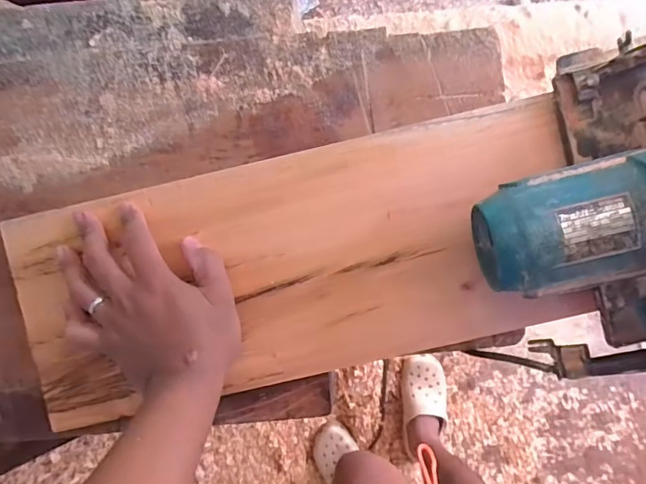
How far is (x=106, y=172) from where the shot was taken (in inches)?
17.68

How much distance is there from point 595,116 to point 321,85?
0.784ft

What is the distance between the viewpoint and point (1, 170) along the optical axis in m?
0.461

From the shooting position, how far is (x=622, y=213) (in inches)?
12.41

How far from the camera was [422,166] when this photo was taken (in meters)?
0.406

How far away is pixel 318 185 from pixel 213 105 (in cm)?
12.6

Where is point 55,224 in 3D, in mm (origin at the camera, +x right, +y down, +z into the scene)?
(-242, -16, 436)

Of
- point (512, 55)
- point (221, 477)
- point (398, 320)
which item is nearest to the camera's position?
point (398, 320)

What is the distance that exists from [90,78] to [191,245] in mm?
191

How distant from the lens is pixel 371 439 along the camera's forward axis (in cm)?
118.3

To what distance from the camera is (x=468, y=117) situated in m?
0.406

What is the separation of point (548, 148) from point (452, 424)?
98.8 centimetres

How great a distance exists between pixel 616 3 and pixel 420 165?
0.976m

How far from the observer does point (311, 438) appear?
3.924 feet

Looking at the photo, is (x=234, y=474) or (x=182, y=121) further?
(x=234, y=474)

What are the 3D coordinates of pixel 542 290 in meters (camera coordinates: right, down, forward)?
(0.163, 0.036, 0.345)

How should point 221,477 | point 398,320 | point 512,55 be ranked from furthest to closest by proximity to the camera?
point 221,477
point 512,55
point 398,320

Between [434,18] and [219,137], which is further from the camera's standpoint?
[434,18]

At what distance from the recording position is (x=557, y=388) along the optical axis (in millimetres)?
1187

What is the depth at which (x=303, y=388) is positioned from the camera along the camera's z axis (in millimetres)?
439

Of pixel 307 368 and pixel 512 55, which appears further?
pixel 512 55

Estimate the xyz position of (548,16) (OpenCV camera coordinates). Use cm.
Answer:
(51.2, -51.4, 105.4)

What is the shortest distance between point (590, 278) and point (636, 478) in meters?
1.220
